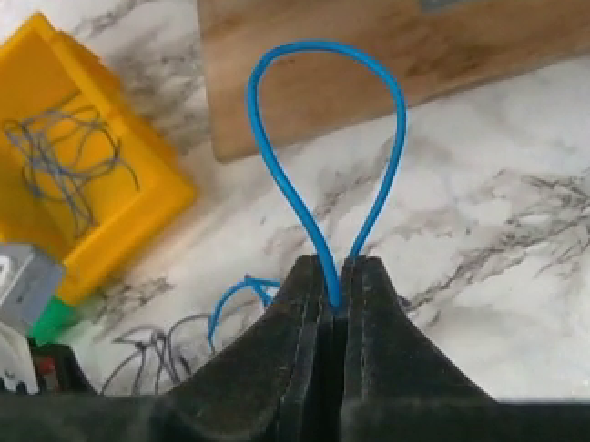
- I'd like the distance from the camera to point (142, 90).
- The z-distance from the camera to point (142, 90) is 23.1 in.
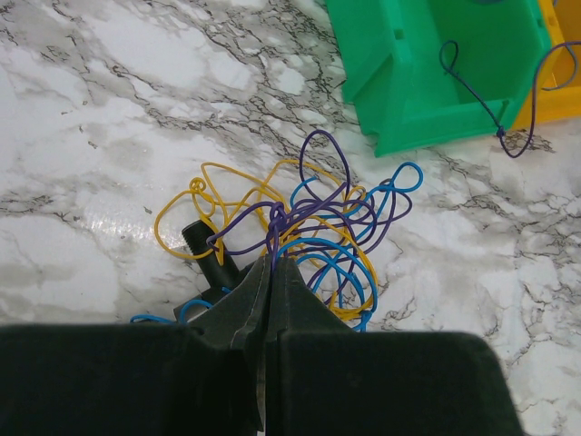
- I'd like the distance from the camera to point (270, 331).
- The z-distance from the camera to point (270, 331) is 3.1 in.
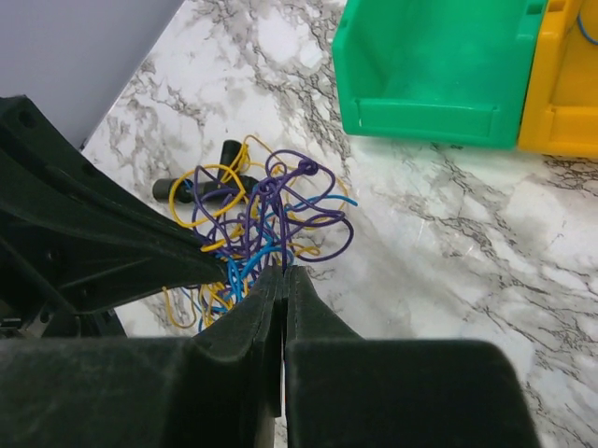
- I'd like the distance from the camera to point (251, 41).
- The z-distance from the camera to point (251, 41) is 16.0 in.
